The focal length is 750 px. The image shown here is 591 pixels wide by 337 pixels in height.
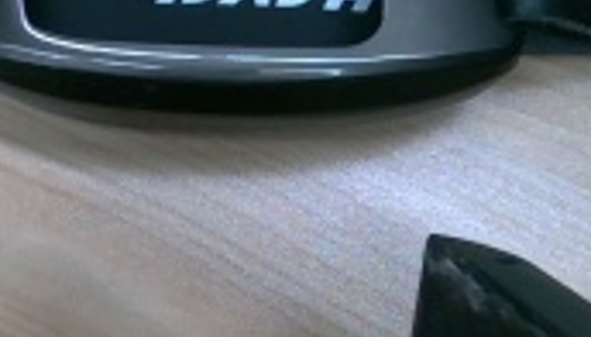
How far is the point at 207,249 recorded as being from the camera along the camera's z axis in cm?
12.0

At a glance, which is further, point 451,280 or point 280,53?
point 280,53

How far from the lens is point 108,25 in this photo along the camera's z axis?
0.111 metres

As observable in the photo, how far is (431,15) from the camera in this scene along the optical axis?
0.120m

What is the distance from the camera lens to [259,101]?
11.5cm

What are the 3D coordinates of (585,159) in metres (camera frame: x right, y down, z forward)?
(0.047, -0.001, 0.138)

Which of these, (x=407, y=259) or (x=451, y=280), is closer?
(x=451, y=280)

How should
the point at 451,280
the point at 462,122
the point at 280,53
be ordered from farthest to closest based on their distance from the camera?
the point at 462,122
the point at 280,53
the point at 451,280

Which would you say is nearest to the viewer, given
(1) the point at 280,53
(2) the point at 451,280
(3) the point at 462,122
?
(2) the point at 451,280

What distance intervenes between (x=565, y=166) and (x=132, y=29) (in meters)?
0.075

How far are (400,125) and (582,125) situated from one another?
1.21 inches

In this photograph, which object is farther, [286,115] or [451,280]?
[286,115]

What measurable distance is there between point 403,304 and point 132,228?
45 mm

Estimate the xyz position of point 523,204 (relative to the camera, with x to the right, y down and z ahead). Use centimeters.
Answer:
(3.6, 0.7, 13.4)

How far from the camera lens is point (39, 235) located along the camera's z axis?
115 mm

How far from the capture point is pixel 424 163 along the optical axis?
0.434ft

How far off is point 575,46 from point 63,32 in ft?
0.262

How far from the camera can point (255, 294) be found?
120 mm

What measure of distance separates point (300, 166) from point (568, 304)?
5.4cm

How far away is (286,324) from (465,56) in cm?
4.8

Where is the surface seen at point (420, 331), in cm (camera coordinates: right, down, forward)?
(1.5, 2.1, 9.8)

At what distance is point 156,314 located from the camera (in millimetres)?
116

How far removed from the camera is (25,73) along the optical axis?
0.107 metres
